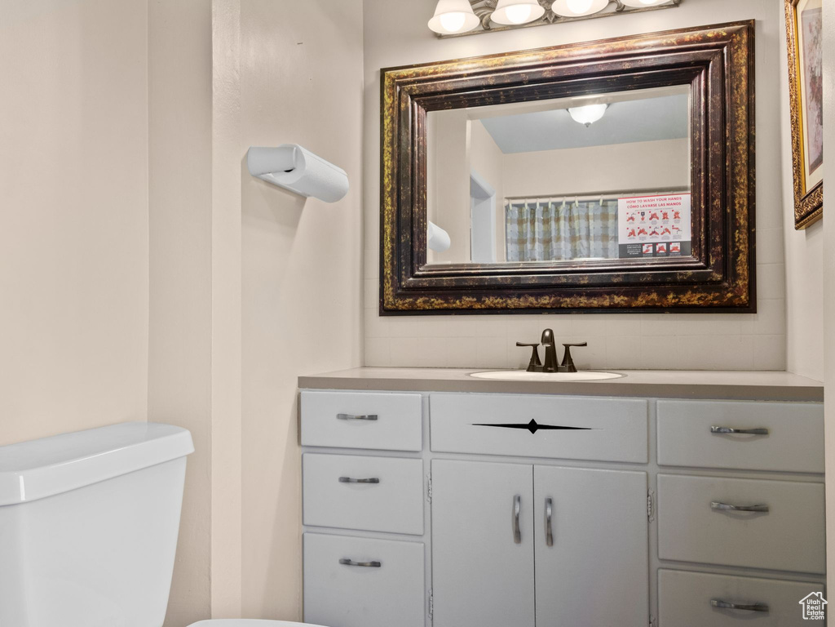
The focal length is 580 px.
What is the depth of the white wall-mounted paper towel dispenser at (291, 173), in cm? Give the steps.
Endpoints: (248, 150), (348, 190)
Actual span ~ 26.9 cm
Apparent span = sqrt((348 - 248)**2 + (190 - 150)**2) = 108 px
Depth = focal length * actual span / apparent span = 580 * 26.9 / 108 = 144.5 cm
